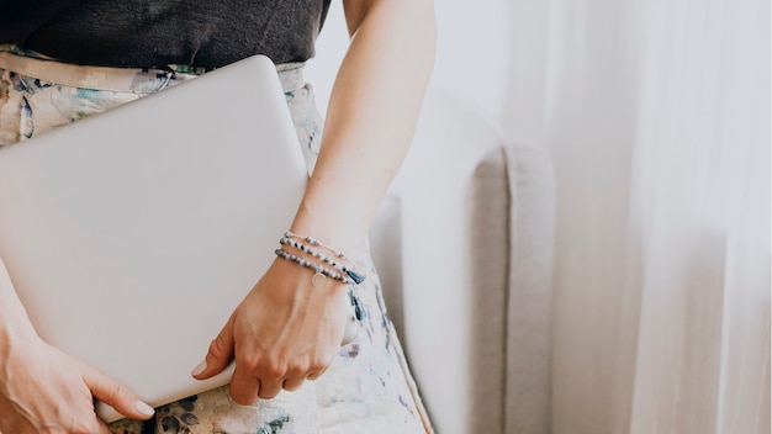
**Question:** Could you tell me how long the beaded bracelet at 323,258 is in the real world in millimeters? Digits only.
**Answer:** 66

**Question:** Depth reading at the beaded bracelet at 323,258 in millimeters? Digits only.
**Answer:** 860

